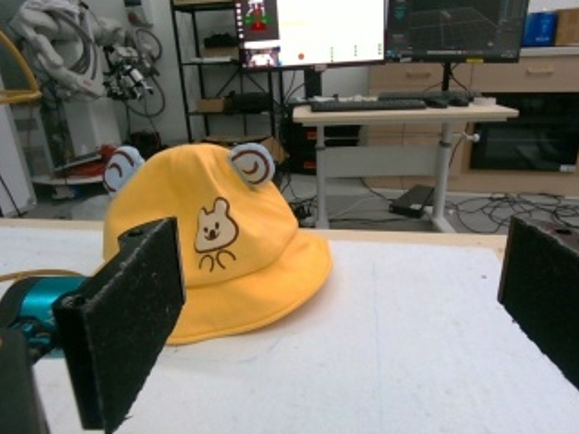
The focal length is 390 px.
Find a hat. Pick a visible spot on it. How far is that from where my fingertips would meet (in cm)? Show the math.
Where the fingertips would meet: pixel (331, 239), depth ≈ 11.2 cm
Hat: pixel (256, 261), depth ≈ 30.5 cm
Ahead = object depth − fingertip depth = 30.5 − 11.2 = 19.3 cm
Right of the fingertips ≈ -4.3 cm
Down from the fingertips ≈ 2.8 cm
Distance = √(ahead² + right² + down²) = √(19.3² + (-4.3)² + 2.8²) = 20.0 cm
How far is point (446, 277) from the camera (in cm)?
37.1
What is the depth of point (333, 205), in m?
2.495
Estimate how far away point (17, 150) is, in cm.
223.0
